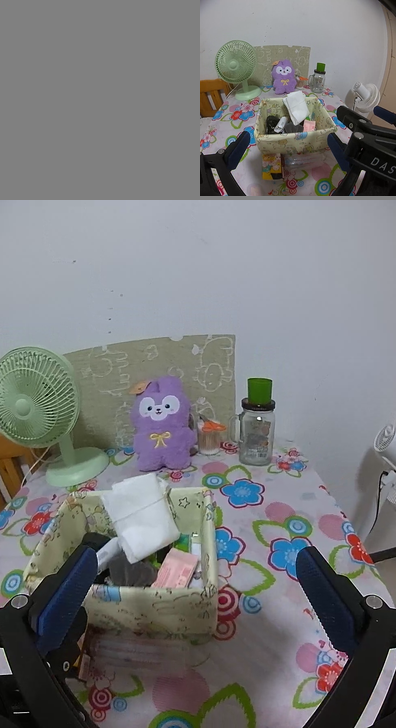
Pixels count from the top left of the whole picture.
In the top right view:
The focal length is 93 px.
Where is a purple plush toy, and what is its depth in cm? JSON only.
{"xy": [284, 78], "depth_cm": 50.7}
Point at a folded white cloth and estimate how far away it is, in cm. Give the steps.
Pixel: (297, 106)
Opposite edges: (291, 92), (303, 119)
Size in the image = √((303 - 291)² + (119 - 92)²) = 30 px
Real size ≈ 8.8 cm
Depth = focal length · real size / size in the image = 93 · 8.8 / 30 = 27.3 cm
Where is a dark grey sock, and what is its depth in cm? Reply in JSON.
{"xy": [293, 128], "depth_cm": 26.1}
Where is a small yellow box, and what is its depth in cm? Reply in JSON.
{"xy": [272, 167], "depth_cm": 18.5}
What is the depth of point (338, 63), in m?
0.601
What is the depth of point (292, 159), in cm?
20.9
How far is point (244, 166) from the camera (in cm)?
19.6
